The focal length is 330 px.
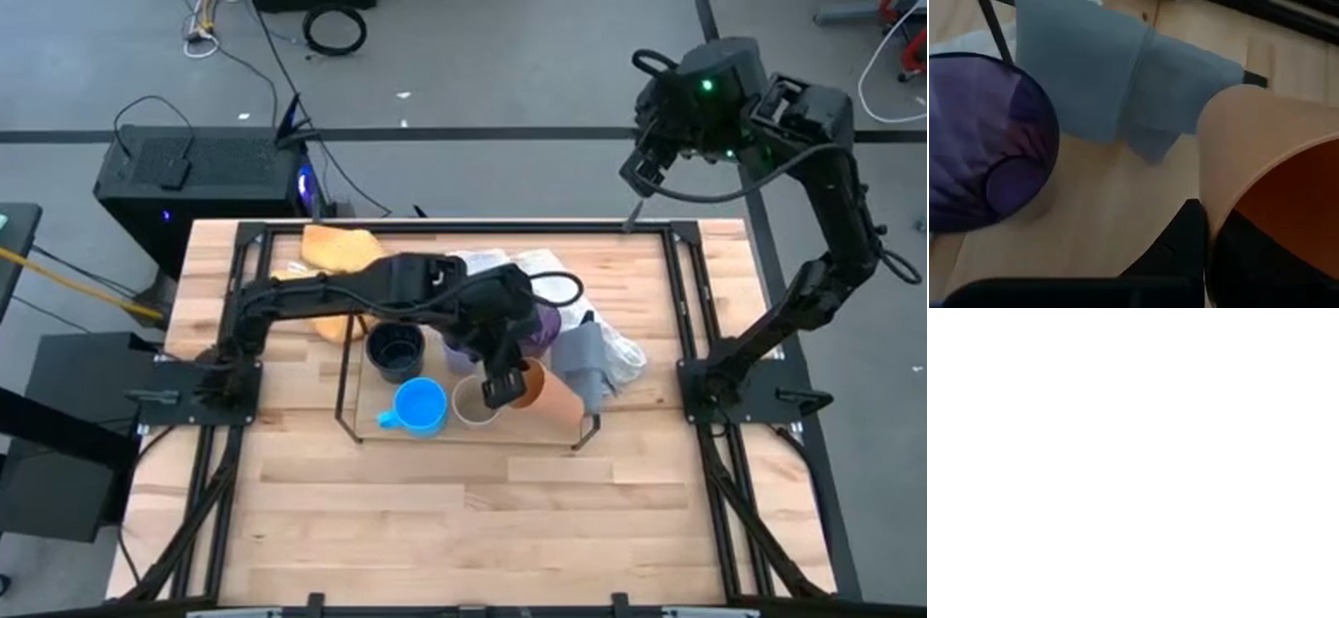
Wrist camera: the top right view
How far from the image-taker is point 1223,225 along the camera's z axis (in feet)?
0.27

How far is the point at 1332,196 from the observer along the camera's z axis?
0.13 metres

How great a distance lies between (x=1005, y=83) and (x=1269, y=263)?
0.559ft

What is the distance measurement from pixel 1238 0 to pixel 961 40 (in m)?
0.36

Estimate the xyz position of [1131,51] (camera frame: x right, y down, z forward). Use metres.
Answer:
(-0.001, -0.066, 0.215)

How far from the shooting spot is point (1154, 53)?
21.9 cm

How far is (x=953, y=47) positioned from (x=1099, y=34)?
0.24m

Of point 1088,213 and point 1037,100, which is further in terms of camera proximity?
point 1088,213

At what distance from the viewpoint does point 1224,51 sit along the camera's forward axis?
1.491ft

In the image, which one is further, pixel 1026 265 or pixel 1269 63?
pixel 1269 63

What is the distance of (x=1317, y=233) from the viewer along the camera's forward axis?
13.2cm

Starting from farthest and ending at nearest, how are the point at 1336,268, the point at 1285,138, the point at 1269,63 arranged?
1. the point at 1269,63
2. the point at 1336,268
3. the point at 1285,138

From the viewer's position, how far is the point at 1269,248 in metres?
0.07

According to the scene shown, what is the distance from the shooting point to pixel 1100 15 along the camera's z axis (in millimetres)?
213

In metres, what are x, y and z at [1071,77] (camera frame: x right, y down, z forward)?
(-0.041, -0.051, 0.228)

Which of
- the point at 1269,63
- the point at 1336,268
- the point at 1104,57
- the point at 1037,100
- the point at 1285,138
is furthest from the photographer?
the point at 1269,63

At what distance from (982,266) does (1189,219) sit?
27.2 centimetres

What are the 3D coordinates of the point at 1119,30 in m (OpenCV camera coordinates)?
(-0.008, -0.079, 0.212)

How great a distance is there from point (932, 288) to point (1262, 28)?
0.52 metres

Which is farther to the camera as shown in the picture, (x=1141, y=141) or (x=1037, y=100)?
(x=1141, y=141)

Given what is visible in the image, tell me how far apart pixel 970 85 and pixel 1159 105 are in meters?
0.12

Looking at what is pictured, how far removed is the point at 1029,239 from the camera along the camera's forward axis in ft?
1.03

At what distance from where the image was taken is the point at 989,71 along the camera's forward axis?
0.611 ft
